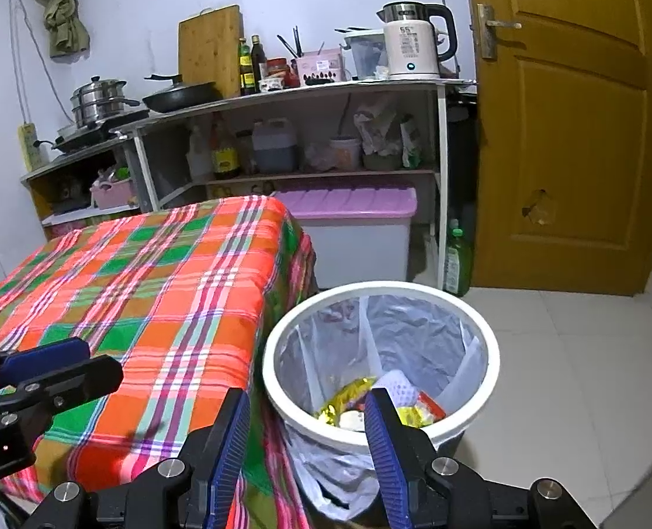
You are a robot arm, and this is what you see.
Prompt: Give me the depth of the surface at (309, 67). A rough figure will do.
Response: 42 inches

Prompt: How much distance separates the camera from the surface at (199, 87)? A rough figure will do.
Response: 46 inches

Prompt: Locate a shelf and estimate the distance from the camera (inches).
Response: (307, 93), 39 inches

Prompt: Locate any trash and estimate the distance from the camera (inches).
Response: (347, 397), 18 inches

